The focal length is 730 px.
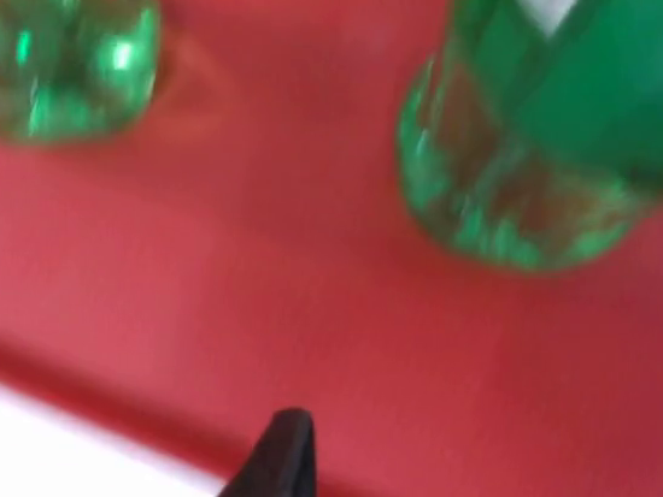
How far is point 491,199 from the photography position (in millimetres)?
162

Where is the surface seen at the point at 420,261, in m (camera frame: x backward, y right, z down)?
(-0.195, 0.024, 0.004)

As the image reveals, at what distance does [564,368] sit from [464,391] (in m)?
0.027

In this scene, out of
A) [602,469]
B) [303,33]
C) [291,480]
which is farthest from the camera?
[303,33]

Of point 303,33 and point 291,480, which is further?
point 303,33

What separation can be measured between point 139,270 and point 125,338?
18 millimetres

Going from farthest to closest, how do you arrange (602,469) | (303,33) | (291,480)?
(303,33)
(602,469)
(291,480)

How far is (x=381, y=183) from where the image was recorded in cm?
19.9

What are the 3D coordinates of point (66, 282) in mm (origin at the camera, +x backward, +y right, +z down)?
(-193, -68, 9)

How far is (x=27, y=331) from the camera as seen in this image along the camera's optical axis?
0.190m

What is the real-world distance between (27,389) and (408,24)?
0.141m

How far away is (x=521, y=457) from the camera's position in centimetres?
18.7

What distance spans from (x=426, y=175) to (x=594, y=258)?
5.3cm

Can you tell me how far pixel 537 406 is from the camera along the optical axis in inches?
7.45

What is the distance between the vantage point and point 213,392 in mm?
188

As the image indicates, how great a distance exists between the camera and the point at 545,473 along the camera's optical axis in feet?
0.612

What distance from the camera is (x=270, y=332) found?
0.191m

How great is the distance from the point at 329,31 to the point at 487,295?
8.6 centimetres

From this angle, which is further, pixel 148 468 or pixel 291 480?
pixel 148 468

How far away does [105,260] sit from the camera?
19.4 centimetres

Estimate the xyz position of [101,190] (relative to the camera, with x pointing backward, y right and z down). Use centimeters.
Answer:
(-19.8, -6.1, -1.5)
